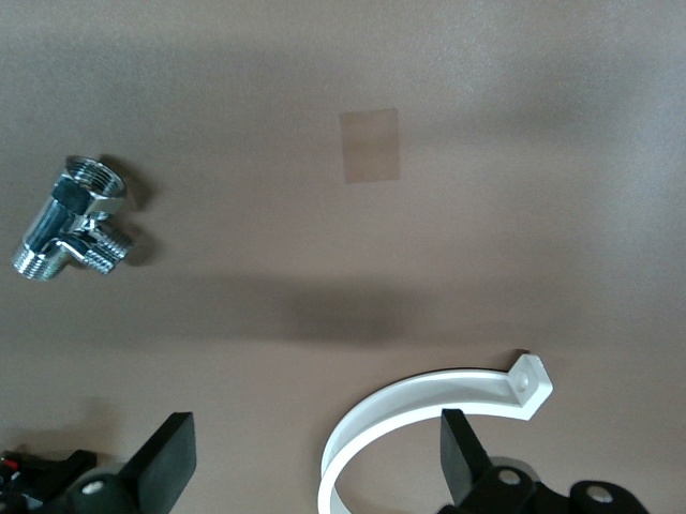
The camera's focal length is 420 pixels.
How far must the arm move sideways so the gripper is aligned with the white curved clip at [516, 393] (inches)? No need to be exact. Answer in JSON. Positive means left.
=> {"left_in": -4}
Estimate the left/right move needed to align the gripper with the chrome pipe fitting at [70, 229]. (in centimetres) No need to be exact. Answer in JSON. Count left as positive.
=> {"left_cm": 10}
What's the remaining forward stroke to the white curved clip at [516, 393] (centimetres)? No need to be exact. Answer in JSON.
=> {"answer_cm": 5}
